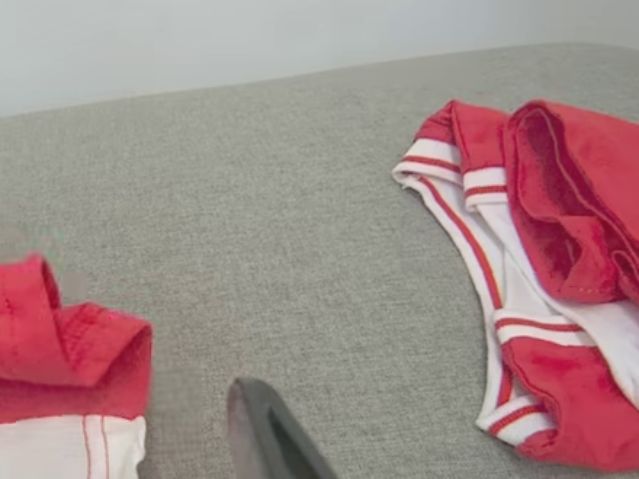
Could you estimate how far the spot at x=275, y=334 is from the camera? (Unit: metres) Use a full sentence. The spot at x=275, y=334 sits 0.267 m from the camera.
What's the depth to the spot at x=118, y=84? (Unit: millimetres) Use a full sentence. The spot at x=118, y=84 has a depth from the camera of 609 mm.
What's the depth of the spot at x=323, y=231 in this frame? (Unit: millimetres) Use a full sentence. The camera is separated from the spot at x=323, y=231 by 321 mm.
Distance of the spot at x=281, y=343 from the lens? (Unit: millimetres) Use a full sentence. From the lens, the spot at x=281, y=343 is about 264 mm away.
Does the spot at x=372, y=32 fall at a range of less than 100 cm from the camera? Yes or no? Yes
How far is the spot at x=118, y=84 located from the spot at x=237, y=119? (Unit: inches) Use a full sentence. The spot at x=118, y=84 and the spot at x=237, y=119 sit about 9.7 in from each other.
